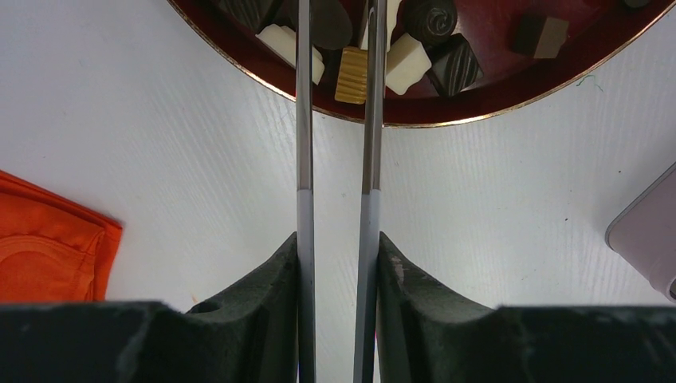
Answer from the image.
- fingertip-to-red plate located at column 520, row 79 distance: 14.1 cm
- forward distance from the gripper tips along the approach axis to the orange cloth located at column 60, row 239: 4.6 cm
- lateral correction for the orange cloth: left
